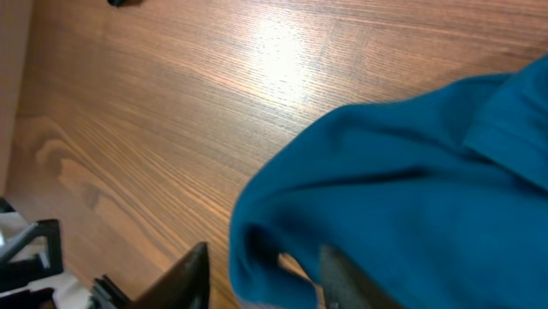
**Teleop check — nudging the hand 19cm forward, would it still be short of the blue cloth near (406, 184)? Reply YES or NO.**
NO.

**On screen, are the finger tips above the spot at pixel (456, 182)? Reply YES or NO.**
NO.

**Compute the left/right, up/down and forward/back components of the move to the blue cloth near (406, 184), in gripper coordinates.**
0.106m to the right, 0.041m down and 0.118m forward.

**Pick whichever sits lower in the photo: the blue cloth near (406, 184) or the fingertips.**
The fingertips.

